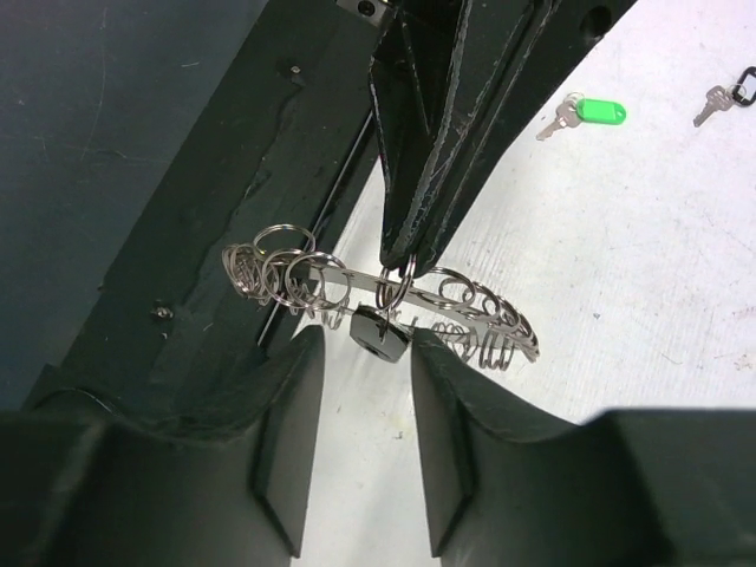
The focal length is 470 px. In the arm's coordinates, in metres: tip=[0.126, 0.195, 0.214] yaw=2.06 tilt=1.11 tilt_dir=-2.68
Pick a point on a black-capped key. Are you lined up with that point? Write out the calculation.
Black-capped key: at (392, 336)
Going straight down, the gripper lands at: (353, 372)
Error right in the picture ≈ 0.009 m
Error up in the picture ≈ 0.002 m
Picture right, in the arm's axes = (cos(yaw), sin(yaw)) = (cos(2.06), sin(2.06)) = (-0.470, 0.883)
Picture up, in the arm's axes = (-sin(yaw), cos(yaw)) = (-0.883, -0.470)
Move = error right · picture right + error up · picture up = 0.009 · (-0.470, 0.883) + 0.002 · (-0.883, -0.470) = (-0.006, 0.007) m
Goal = tip + move = (0.126, 0.195) + (-0.006, 0.007) = (0.120, 0.202) m
Distance to move = √((-0.006)² + 0.007²) = 0.009 m
Lined up (within 0.02 m)? 0.009 < 0.02, so yes
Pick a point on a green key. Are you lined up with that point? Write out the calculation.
Green key: at (592, 111)
Going straight down, the gripper lands at: (353, 372)
Error right in the picture ≈ 0.214 m
Error up in the picture ≈ 0.236 m
Picture right, in the arm's axes = (cos(yaw), sin(yaw)) = (cos(2.06), sin(2.06)) = (-0.470, 0.883)
Picture up, in the arm's axes = (-sin(yaw), cos(yaw)) = (-0.883, -0.470)
Move = error right · picture right + error up · picture up = 0.214 · (-0.470, 0.883) + 0.236 · (-0.883, -0.470) = (-0.309, 0.078) m
Goal = tip + move = (0.126, 0.195) + (-0.309, 0.078) = (-0.183, 0.273) m
Distance to move = √((-0.309)² + 0.078²) = 0.319 m
Lined up (within 0.02 m)? 0.319 ≥ 0.02, so no
